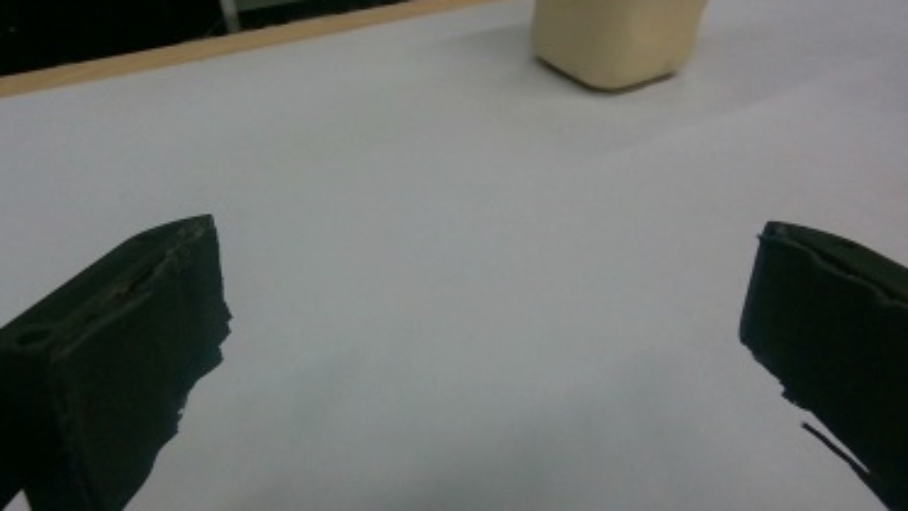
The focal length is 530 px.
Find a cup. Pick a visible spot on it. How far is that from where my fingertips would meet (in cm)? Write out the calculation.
Where the fingertips would meet: at (478, 254), depth ≈ 11.4 cm
Cup: at (626, 3), depth ≈ 27.9 cm
Ahead = object depth - fingertip depth = 27.9 - 11.4 = 16.5 cm
Right of the fingertips ≈ 9.3 cm
Down from the fingertips ≈ -12.2 cm
Straight-line distance = sqrt(ahead^2 + right^2 + down^2) = sqrt(16.5^2 + 9.3^2 + (-12.2)^2) = 22.5 cm
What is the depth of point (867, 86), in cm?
32.2
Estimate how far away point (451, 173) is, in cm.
25.8
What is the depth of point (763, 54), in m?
0.361
